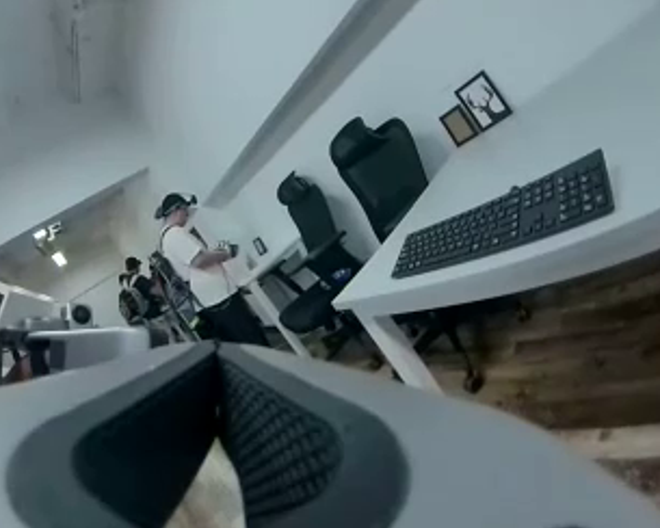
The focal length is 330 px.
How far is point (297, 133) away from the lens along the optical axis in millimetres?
1863

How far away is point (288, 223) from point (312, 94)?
3.578 feet

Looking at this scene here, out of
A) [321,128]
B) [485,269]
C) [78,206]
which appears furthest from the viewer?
[78,206]

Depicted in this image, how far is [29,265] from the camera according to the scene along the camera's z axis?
3.61 m

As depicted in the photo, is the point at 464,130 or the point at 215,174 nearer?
the point at 464,130

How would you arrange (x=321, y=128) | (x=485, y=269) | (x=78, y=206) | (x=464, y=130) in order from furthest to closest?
(x=78, y=206) → (x=321, y=128) → (x=464, y=130) → (x=485, y=269)

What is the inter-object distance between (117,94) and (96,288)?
120.20 inches

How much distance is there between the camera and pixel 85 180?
229.7 cm

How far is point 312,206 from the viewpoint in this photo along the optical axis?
200.9cm

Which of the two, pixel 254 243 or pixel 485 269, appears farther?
pixel 254 243

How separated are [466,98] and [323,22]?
2.225 ft

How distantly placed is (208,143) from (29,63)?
1.68 meters

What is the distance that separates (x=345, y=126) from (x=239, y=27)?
2.599 feet

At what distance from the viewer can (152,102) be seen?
2285 mm

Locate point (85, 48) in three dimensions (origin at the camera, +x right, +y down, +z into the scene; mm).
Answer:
(-1889, -1686, 1743)

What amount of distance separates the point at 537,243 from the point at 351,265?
145.2 cm

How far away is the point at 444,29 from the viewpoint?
1.10 metres

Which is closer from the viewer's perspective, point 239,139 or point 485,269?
point 485,269

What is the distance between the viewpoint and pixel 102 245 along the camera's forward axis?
4.37 meters

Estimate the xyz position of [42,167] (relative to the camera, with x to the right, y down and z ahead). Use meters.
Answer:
(-2.476, -0.750, 2.050)

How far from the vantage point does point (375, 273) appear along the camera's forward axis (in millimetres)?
840

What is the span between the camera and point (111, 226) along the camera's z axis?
14.651ft

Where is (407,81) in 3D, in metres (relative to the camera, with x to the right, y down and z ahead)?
(0.379, -0.775, 1.327)
